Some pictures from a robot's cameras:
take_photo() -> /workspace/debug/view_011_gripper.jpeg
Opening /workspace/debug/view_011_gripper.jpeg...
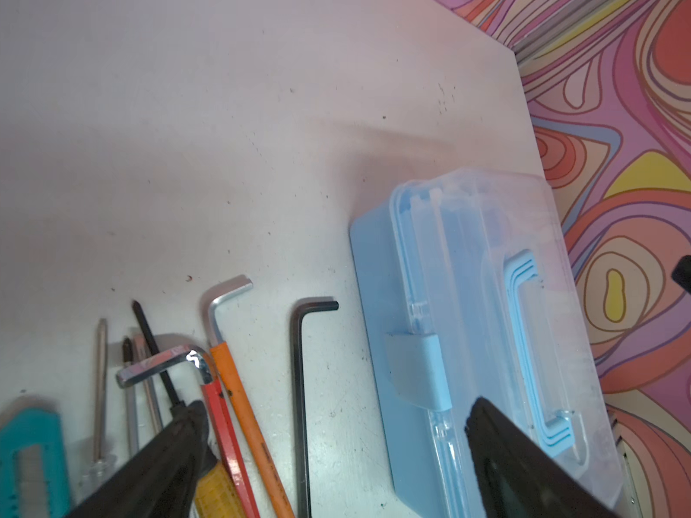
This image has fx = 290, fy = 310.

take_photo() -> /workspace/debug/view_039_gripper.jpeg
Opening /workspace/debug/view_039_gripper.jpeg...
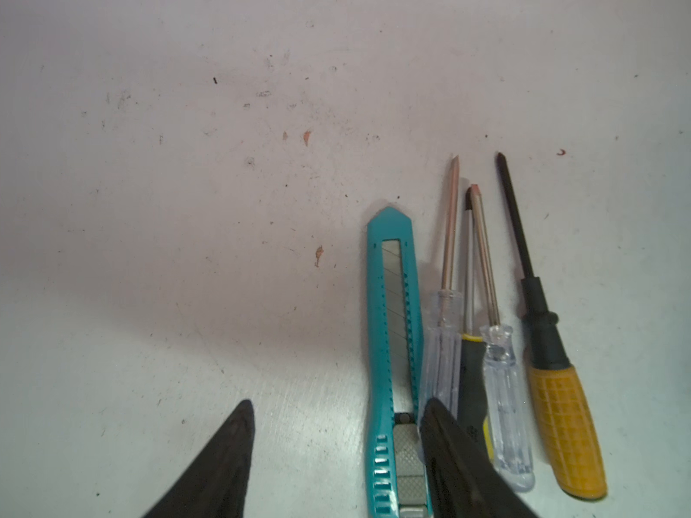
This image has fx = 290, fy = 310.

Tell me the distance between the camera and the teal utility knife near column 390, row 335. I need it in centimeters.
about 15 centimetres
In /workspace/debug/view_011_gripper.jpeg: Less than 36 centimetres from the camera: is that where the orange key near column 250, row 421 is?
yes
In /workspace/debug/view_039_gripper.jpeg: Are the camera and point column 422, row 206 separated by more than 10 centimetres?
yes
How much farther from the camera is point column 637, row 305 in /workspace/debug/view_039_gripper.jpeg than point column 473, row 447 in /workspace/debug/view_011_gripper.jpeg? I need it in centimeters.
7 centimetres
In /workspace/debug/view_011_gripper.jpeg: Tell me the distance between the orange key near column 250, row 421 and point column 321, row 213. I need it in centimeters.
about 17 centimetres
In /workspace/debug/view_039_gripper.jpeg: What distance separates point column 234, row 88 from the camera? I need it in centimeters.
about 17 centimetres
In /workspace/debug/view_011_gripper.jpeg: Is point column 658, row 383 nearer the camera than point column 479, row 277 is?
no
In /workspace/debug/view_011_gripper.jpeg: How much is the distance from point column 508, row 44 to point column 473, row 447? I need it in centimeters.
about 82 centimetres
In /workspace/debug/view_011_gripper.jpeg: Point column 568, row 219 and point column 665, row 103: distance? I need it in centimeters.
about 22 centimetres
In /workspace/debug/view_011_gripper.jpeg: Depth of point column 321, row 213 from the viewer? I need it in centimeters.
about 27 centimetres
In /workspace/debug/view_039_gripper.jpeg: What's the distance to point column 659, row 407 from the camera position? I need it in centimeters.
about 16 centimetres
